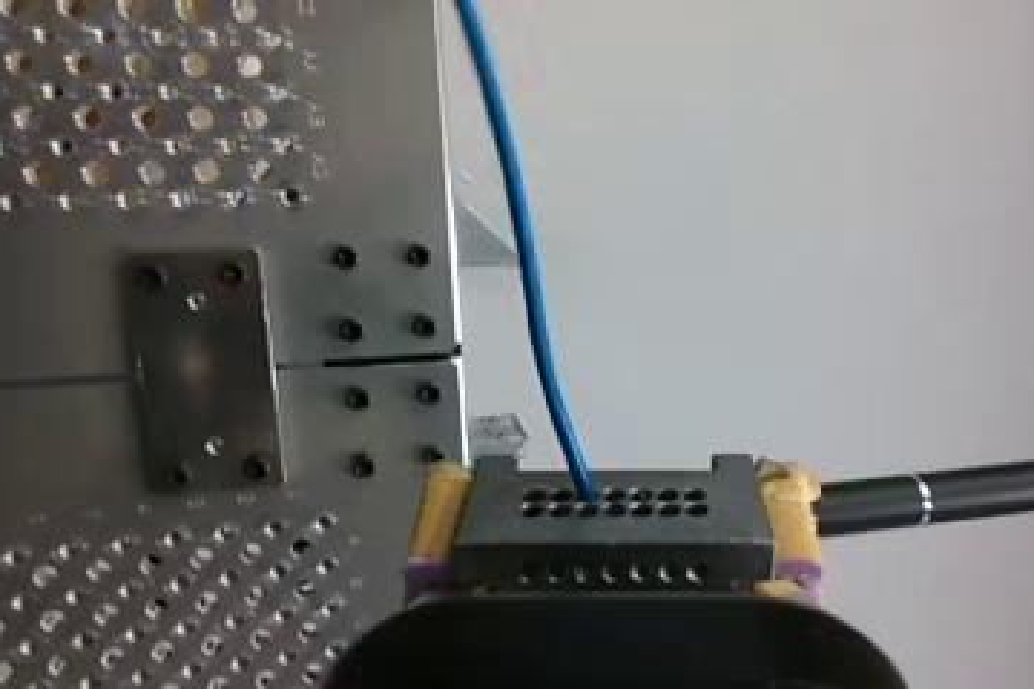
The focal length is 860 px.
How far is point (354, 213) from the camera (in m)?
0.359
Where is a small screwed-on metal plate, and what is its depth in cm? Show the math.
Pixel: (193, 294)
Endpoints: (189, 255), (218, 486)
Size in pixels = √((218 − 189)² + (486 − 255)²) = 233 px
Physical size ≈ 9.5 cm
Distance = focal length × physical size ÷ size in pixels = 860 × 9.5 ÷ 233 = 35.1 cm
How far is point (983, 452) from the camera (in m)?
1.256
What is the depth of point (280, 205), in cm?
35.1
